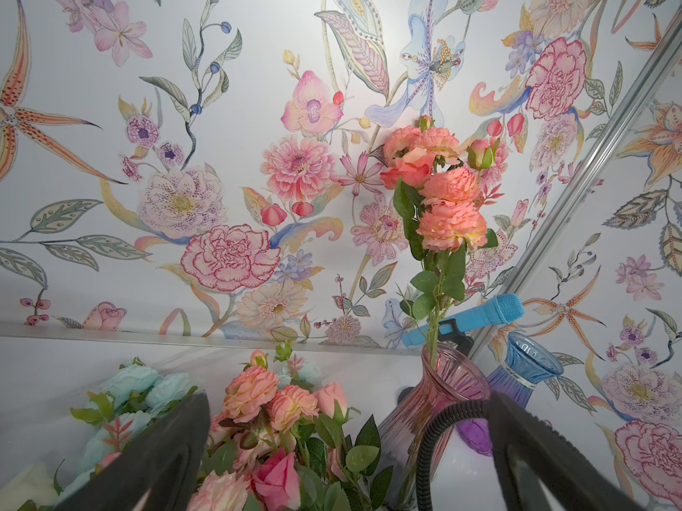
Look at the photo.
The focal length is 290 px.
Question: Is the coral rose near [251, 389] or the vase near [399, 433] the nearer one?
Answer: coral rose

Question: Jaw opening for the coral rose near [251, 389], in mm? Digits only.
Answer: 45

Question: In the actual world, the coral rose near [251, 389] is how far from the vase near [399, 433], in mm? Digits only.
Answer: 211

